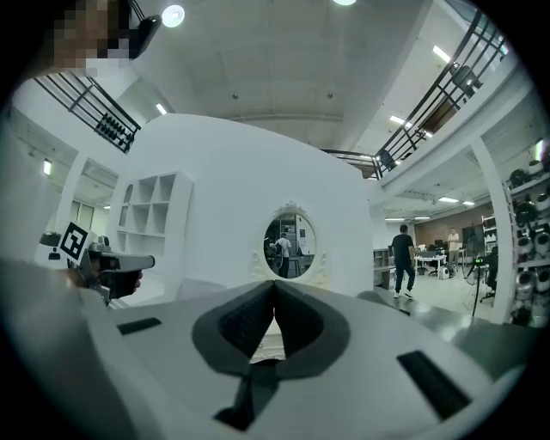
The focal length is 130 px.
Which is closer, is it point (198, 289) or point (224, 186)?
point (198, 289)

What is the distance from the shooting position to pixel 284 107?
3869 mm

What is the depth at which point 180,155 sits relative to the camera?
135.0 cm

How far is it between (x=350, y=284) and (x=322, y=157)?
129.6 centimetres

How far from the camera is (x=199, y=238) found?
1.133 m

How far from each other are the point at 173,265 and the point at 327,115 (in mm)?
5943

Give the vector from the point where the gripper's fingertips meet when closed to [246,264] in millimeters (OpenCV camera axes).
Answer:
(-234, 340, 945)

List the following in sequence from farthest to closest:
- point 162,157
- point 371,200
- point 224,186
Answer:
point 371,200 > point 162,157 > point 224,186

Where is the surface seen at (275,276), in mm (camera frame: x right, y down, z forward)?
(7, 475, 1000)

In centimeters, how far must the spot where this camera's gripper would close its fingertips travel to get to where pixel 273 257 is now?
101.0

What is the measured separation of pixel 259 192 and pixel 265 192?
0.057 meters

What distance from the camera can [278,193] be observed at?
117.7 centimetres

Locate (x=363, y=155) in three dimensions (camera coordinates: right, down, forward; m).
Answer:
(2.581, -1.821, 3.091)

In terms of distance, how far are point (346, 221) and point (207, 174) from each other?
4.926 ft

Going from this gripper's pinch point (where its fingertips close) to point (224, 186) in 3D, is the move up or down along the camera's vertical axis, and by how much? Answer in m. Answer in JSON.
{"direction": "up", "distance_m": 0.364}

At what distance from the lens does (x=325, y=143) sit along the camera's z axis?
519.6 centimetres

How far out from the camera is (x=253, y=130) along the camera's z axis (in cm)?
140.0

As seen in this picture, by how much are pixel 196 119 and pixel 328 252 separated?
249.4 cm

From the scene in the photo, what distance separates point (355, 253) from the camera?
3.473ft

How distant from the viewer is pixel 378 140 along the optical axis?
3621 mm

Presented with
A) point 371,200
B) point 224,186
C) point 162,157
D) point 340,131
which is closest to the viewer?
point 224,186

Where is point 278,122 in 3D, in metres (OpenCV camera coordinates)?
(0.169, -3.795, 4.453)

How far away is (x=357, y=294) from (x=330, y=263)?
42.7cm

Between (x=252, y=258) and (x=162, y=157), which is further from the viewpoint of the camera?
(x=162, y=157)

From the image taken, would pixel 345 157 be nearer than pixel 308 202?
No

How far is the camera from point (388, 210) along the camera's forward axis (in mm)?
4197

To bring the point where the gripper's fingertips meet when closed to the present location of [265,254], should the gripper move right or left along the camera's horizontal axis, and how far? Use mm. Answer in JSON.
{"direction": "left", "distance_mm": 66}
